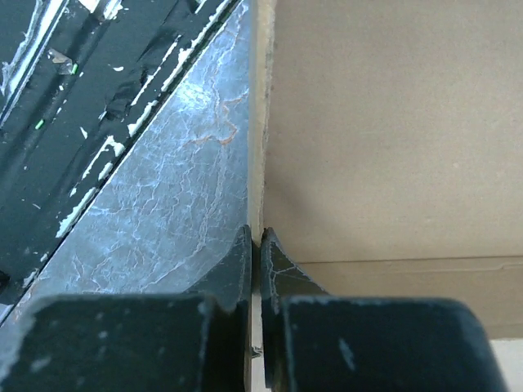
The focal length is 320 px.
<question>Please say whether the compact ready-made brown cardboard box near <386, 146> lies to the right of the robot's hand.</question>
<answer>yes</answer>
<question>Guess how far the compact ready-made brown cardboard box is from the lens. Round it.</question>
<answer>18 centimetres</answer>
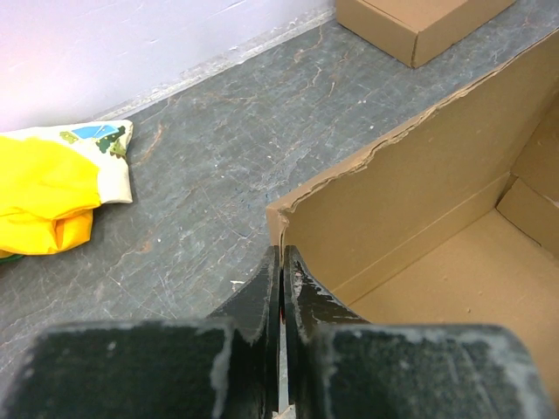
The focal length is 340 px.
<question>Please say whether the compact ready-made brown cardboard box near <431, 227> lies to the right of the robot's hand.</question>
<answer>yes</answer>
<question>Guess how far the compact ready-made brown cardboard box near <431, 227> is from the lens. Round it.</question>
<answer>33 centimetres</answer>
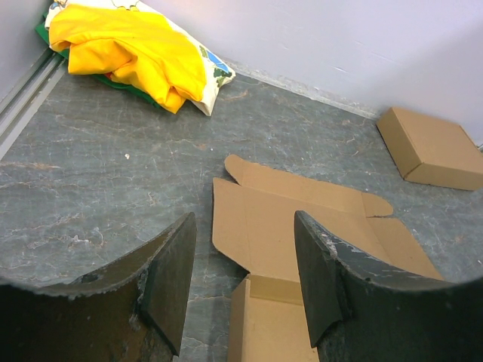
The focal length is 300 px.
<question>Please say whether the compact ready-made brown cardboard box near <255, 207> lies to the right of the robot's hand.</question>
<answer>yes</answer>
<question>Guess how far the compact ready-made brown cardboard box near <255, 207> is from the lens. Round it.</question>
<answer>48 centimetres</answer>
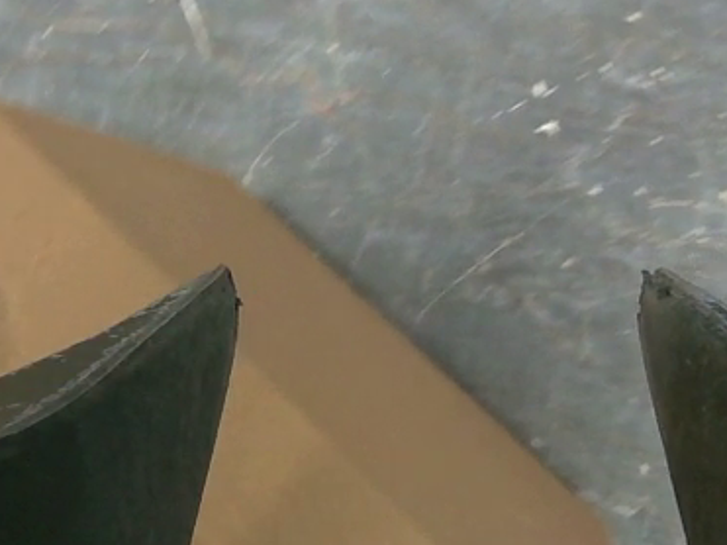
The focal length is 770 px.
<question>Please say whether the cardboard near <24, 253> lies to the right of the robot's hand.</question>
<answer>no</answer>
<question>Guess how far the cardboard near <24, 253> is from the lens. Round it.</question>
<answer>18 centimetres</answer>
